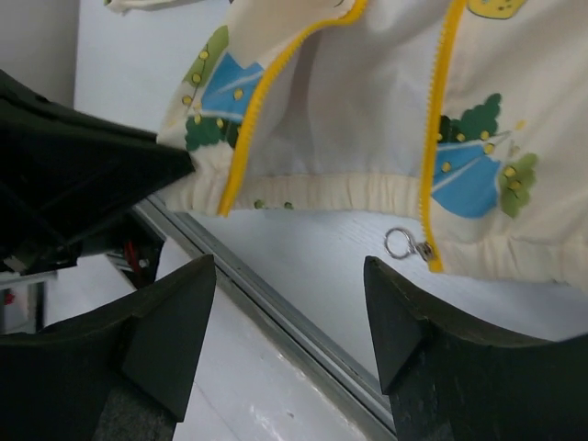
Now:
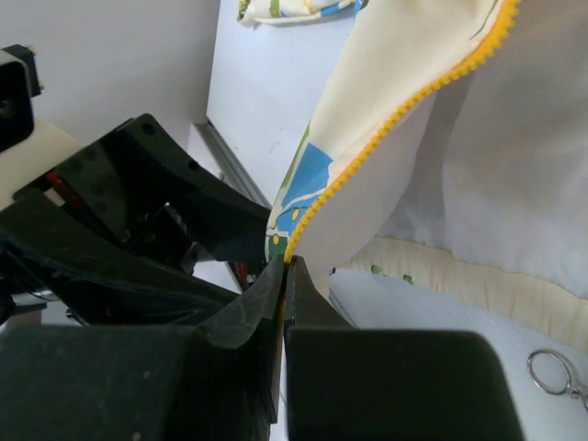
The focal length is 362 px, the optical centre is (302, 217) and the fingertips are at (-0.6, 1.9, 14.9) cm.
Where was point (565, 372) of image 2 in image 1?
[407, 239]
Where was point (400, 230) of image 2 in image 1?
[278, 168]
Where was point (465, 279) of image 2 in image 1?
[332, 189]
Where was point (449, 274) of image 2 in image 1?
[321, 189]
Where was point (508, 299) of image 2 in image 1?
[364, 193]
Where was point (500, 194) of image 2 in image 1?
[351, 116]
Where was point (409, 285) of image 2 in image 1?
[291, 212]
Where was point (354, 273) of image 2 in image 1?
[238, 213]
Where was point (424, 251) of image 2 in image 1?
[301, 178]
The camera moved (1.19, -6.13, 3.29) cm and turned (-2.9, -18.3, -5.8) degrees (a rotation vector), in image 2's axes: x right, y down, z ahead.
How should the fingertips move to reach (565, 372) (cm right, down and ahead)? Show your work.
Same point in image 1: (407, 239)
Lens distortion: small
Without the rotation = (407, 239) rotated by (2.9, 18.3, 5.8) degrees = (547, 241)
Parallax in y = 241 − 372 = -131 px
Pixels from centre = 241 − 217 = 24 px
Depth = (focal length × move down − pixels from centre × move ahead) ÷ parallax = (362 × (-6.13) − 24 × 3.29) ÷ (-131) = (-2219.06 − 78.96) ÷ (-131) = -2298.02 ÷ (-131) = 17.5 cm
Right of the camera ≈ 12.9 cm
Down from the camera ≈ 7.6 cm
Offset = (right, down, depth) − fingertips = (12.9, 7.6, 17.5) − (-0.6, 1.9, 14.9) = (13.5, 5.7, 2.6) cm
If I closed now, would that point be between the fingertips? no
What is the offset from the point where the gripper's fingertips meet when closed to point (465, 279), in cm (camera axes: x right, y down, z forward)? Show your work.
Same point in image 1: (332, 189)
Lens distortion: small
Without the rotation = (332, 189) rotated by (2.9, 18.3, 5.8) degrees = (460, 177)
Parallax in y = 177 − 279 = -102 px
Pixels from centre = 177 − 217 = -40 px
Depth = (focal length × move down − pixels from centre × move ahead) ÷ parallax = (362 × (-6.13) − (-40) × 3.29) ÷ (-102) = (-2219.06 − (-131.6)) ÷ (-102) = -2087.46 ÷ (-102) = 20.5 cm
Right of the camera = (x − centre x) × depth ÷ focal length = (465 − 302) × 20.5 ÷ 362 = 9.2 cm
Down from the camera = (y − centre y) × depth ÷ focal length = (279 − 217) × 20.5 ÷ 362 = 3.5 cm
Offset = (right, down, depth) − fingertips = (9.2, 3.5, 20.5) − (-0.6, 1.9, 14.9) = (9.8, 1.6, 5.6) cm
If I closed now, would that point be between the fingertips? no
